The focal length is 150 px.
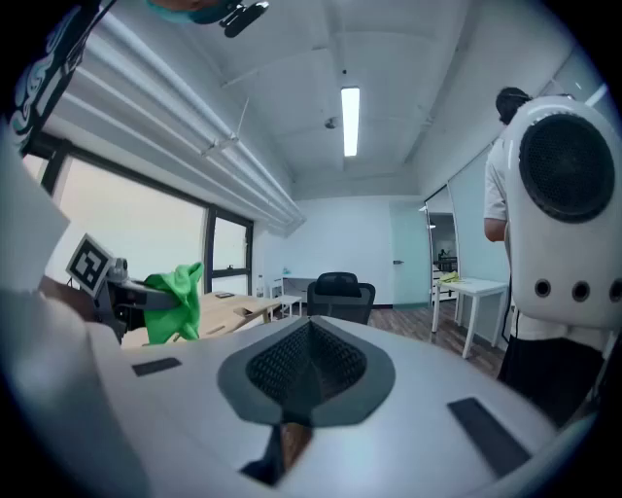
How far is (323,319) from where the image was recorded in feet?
0.323

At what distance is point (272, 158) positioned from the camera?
275.2 cm

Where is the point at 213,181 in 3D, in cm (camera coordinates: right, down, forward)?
(-111.4, -67.6, 137.4)

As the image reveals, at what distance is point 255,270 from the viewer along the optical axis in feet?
8.626

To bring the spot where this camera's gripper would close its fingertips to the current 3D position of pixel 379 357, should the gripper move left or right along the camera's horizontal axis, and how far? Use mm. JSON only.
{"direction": "right", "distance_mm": 39}

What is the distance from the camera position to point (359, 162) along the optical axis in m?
3.618

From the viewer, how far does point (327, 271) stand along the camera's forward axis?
337.6cm

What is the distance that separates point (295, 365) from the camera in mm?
82

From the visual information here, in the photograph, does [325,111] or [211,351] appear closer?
[211,351]

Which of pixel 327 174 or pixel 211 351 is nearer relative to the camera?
pixel 211 351

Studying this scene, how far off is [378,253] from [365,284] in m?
2.415

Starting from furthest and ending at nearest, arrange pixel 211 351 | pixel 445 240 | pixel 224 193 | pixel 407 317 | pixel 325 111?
pixel 445 240, pixel 407 317, pixel 325 111, pixel 224 193, pixel 211 351

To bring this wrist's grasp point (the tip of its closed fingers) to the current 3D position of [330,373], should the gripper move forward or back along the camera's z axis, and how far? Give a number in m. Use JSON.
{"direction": "back", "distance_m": 0.028}

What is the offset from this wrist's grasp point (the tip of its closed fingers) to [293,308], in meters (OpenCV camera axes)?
(-0.406, 1.416, 2.894)

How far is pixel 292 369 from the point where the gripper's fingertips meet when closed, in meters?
0.043

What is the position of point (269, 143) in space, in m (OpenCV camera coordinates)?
(-0.887, -2.022, 2.594)

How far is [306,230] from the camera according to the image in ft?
11.986

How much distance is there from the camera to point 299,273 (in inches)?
137.65

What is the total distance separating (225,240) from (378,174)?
387.2 cm

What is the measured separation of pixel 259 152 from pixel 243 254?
1889 mm

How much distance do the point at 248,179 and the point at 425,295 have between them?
413.6 cm

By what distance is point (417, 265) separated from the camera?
2.945 meters

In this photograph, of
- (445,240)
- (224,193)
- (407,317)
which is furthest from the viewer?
(445,240)

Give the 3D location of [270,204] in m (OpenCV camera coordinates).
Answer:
(-0.767, -0.675, 2.544)

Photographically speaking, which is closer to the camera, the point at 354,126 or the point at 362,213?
the point at 354,126

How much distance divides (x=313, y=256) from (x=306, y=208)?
49.71 inches

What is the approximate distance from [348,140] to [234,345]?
268.5cm
